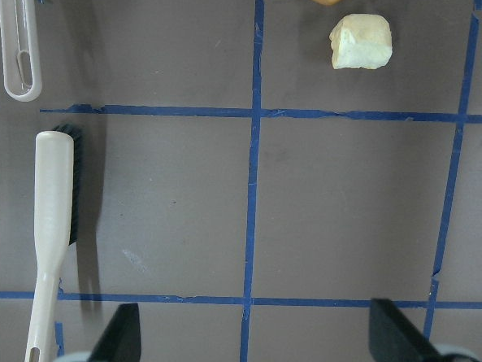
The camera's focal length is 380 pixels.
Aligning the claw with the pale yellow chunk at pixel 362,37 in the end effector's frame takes 12.6cm right and 16.9cm up.
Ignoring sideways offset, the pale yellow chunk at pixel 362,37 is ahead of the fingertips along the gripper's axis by 23.7cm.
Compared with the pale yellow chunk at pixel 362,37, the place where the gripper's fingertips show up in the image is lower.
